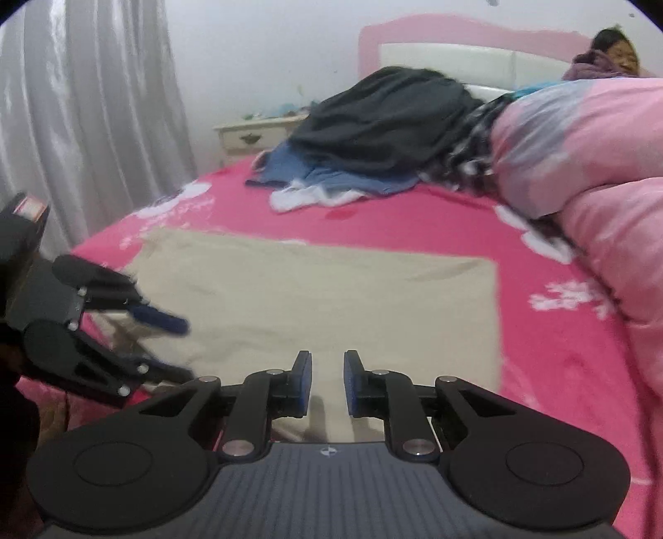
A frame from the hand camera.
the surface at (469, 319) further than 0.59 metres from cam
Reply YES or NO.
NO
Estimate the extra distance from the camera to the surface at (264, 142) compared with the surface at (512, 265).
1.0 metres
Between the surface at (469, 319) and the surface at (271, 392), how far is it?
0.2 metres
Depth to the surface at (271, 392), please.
0.1 metres
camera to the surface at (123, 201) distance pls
1.2 metres
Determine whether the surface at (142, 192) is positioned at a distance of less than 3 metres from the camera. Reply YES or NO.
YES
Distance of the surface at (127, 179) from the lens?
1.2 metres
